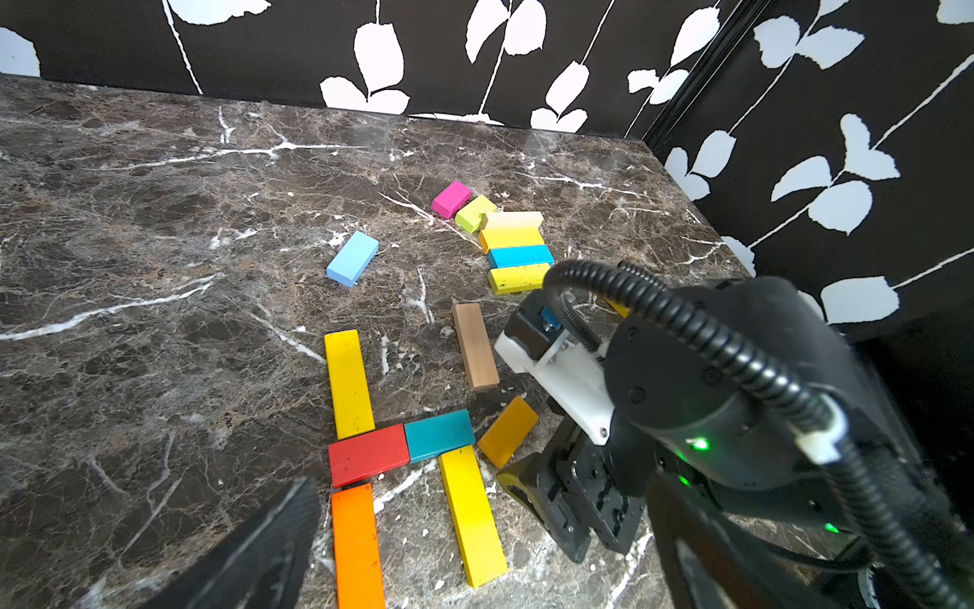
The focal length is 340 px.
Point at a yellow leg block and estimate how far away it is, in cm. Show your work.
Pixel: (515, 421)
Endpoints: (488, 458), (528, 406)
Size in the image = sqrt((528 - 488)^2 + (458 - 406)^2) = 66 px
Real size: about 6.1 cm
Depth = focal length * real size / size in the image = 340 * 6.1 / 66 = 31.4 cm
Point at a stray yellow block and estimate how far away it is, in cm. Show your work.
Pixel: (482, 552)
Endpoints: (453, 521), (490, 511)
Size in the image = sqrt((490 - 453)^2 + (521 - 511)^2) = 38 px
Real size: about 3.1 cm
Depth = focal length * real size / size in the image = 340 * 3.1 / 38 = 27.7 cm
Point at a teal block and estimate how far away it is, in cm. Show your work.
Pixel: (441, 434)
Endpoints: (407, 444), (472, 427)
Size in the image = sqrt((472 - 407)^2 + (444 - 427)^2) = 67 px
Real size: about 5.9 cm
Depth = focal length * real size / size in the image = 340 * 5.9 / 67 = 29.9 cm
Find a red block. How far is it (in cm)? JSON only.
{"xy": [370, 453], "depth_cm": 27.6}
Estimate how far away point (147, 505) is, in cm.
23.2
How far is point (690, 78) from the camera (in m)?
0.75
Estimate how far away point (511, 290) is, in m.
0.42
